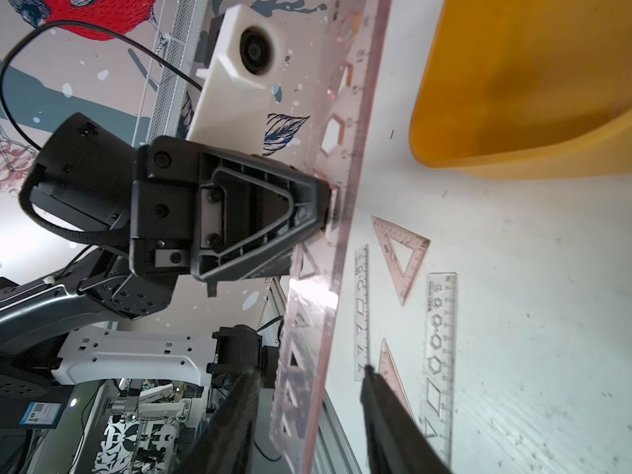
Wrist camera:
1. I need the approach-axis distance from the fingertips to the straight stencil ruler at (439, 352).
3.9 inches
2. The straight stencil ruler at (439, 352), left or right of the fingertips, and how much?
4.4 inches to the right
